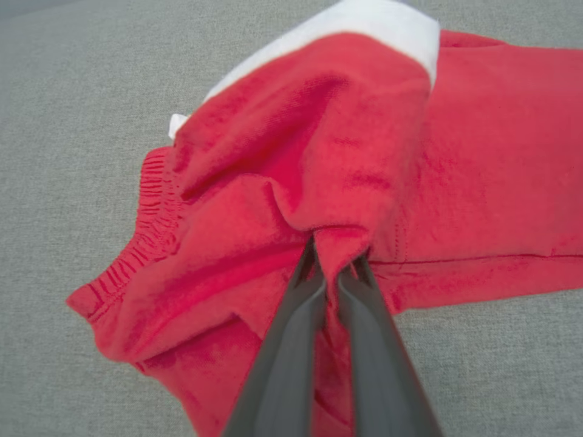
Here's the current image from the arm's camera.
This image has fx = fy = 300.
distance from camera to the surface at (536, 152)? Round it. Say it as you would aloud.
Fourteen centimetres.
Give me the difference in range between the surface at (147, 96) and the surface at (517, 304), the first being farther. Round it. Say it as you would aloud.
Nine centimetres.
How far does the surface at (528, 353) lie from the point of view of this shot? Round it. Say it as you would aloud.
Fourteen centimetres.
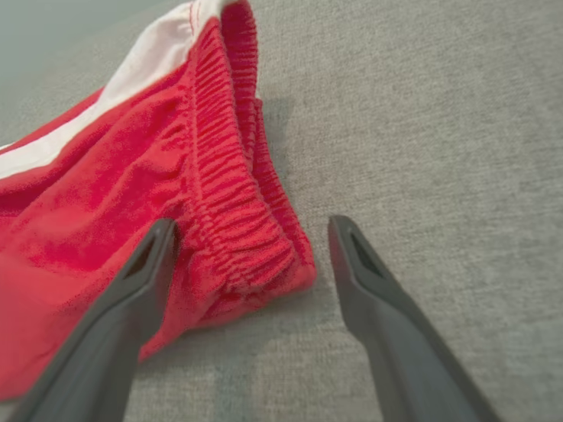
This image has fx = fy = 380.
distance from camera to the surface at (59, 70)? Round it. Say it as you would aloud.
Thirty-one centimetres.
Give me the difference in range between the surface at (10, 177) and the surface at (558, 124), the first being farther. Round it. Say it as you would aloud.
Four centimetres.
How far does the surface at (121, 204) lie from the point of view of this shot? Round it. Say it as you would aloud.
Twelve centimetres.
